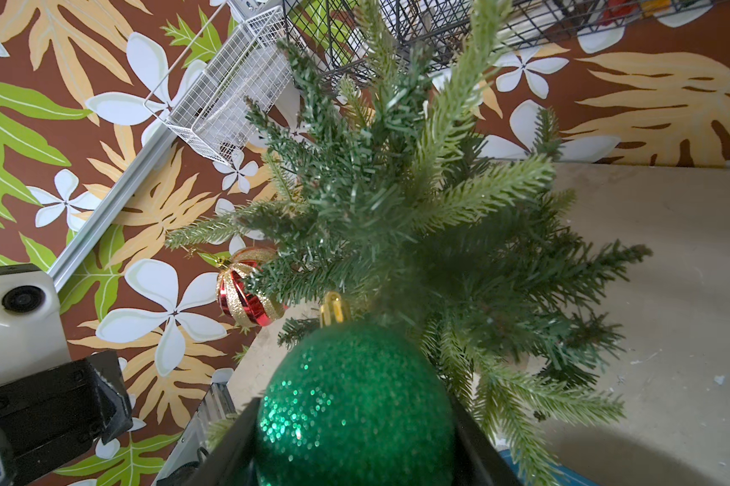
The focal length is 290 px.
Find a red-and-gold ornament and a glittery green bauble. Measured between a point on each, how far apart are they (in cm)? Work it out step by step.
Red-and-gold ornament: at (253, 309), depth ~ 26.1 cm
Glittery green bauble: at (355, 415), depth ~ 6.7 cm
Offset across the image ~ 9.0 cm
Depth offset = 26.1 - 6.7 = 19.4 cm
Total distance = sqrt(offset across the image**2 + depth offset**2) = sqrt(9.0**2 + 19.4**2) = 21.4 cm
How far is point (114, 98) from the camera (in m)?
0.516
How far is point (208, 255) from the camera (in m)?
0.682
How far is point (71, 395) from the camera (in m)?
0.227
